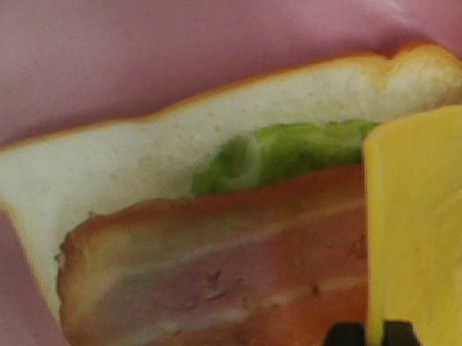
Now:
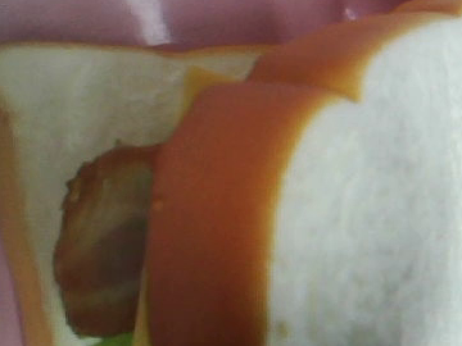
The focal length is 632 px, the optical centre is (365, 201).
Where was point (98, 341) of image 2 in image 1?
out of view
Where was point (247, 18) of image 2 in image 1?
[242, 55]
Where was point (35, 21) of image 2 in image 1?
[36, 113]
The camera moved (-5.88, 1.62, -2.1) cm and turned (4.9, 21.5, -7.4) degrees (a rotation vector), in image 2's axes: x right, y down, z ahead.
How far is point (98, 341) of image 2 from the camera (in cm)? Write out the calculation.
Match in image 1: out of view, so can't triangulate
Estimated depth ≈ 13.9 cm
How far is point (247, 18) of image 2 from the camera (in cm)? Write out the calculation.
Match in image 1: (242, 55)
Lens distortion: small
Without the rotation = (242, 55) rotated by (-4.9, -21.5, 7.4) degrees = (-11, 60)
Disparity in x = -11 - 247 = -258 px
Pixels from centre = -11 - 365 = -376 px
Depth = (focal length × move right - pixels from centre × move ahead) / disparity = (632 × (-5.88) - (-376) × (-2.1)) / (-258) = (-3716.16 - 789.6) / (-258) = -4505.76 / (-258) = 17.5 cm
